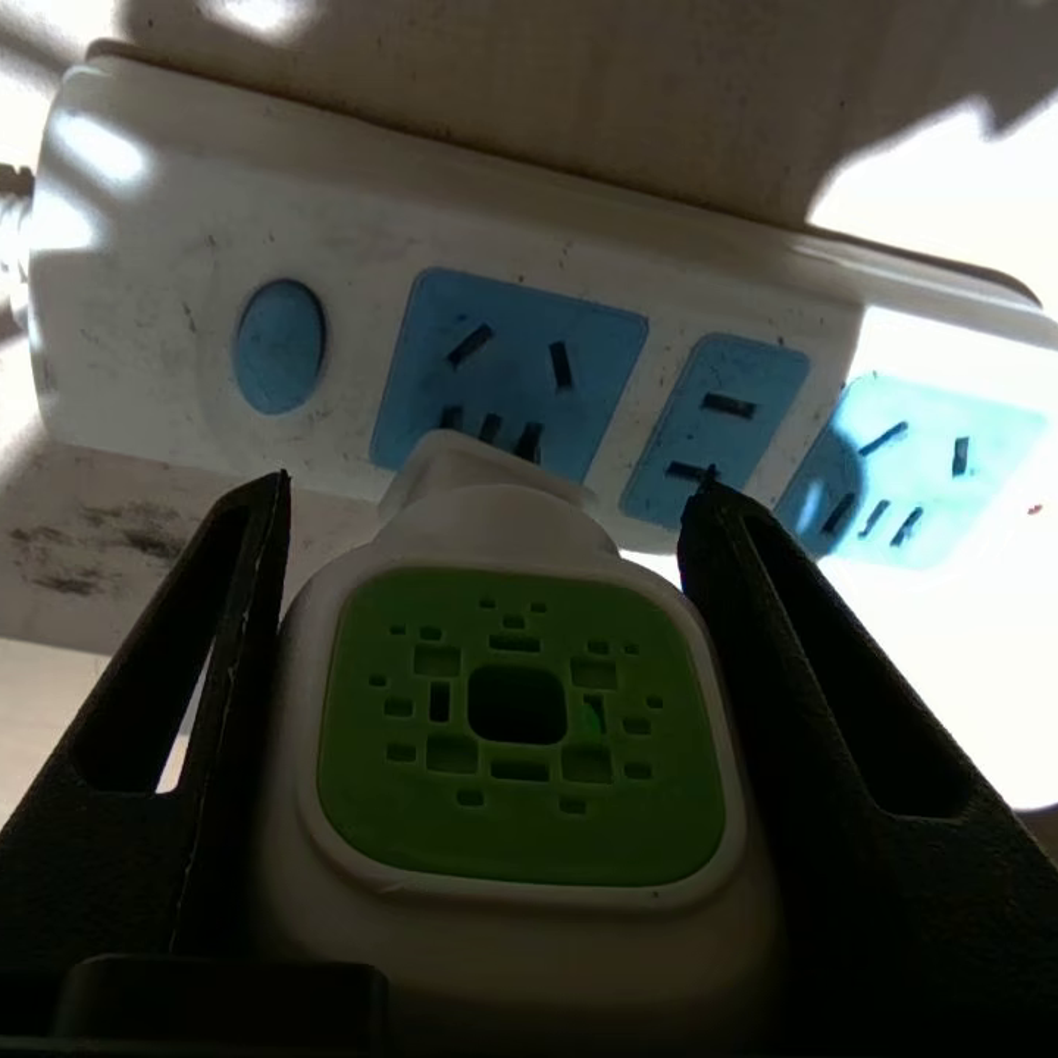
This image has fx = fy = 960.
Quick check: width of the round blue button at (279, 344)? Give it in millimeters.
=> roughly 14 millimeters
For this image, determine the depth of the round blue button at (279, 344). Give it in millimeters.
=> I'd say 144 millimeters.
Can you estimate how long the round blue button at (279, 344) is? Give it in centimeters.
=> Probably 2.1 centimeters.
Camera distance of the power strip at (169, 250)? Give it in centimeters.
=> The power strip at (169, 250) sits about 13.8 centimeters away.
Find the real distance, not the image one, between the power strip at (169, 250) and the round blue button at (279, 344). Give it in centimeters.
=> Around 2.1 centimeters, point to point.
